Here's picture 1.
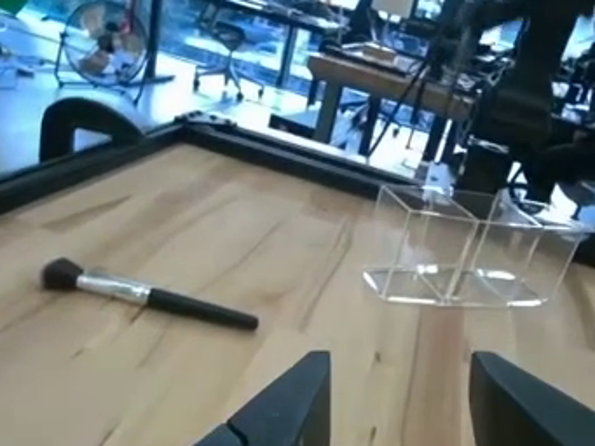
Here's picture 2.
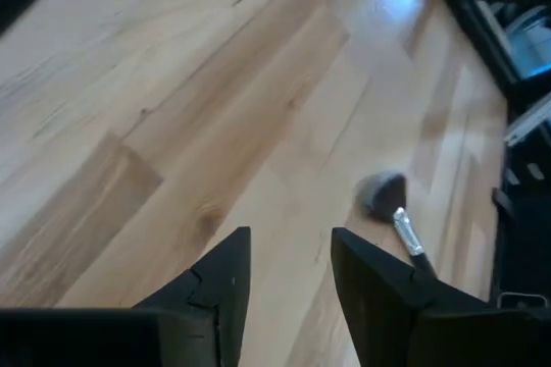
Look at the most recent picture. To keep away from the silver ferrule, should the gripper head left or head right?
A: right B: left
B
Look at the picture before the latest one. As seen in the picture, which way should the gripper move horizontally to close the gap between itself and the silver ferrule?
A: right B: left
B
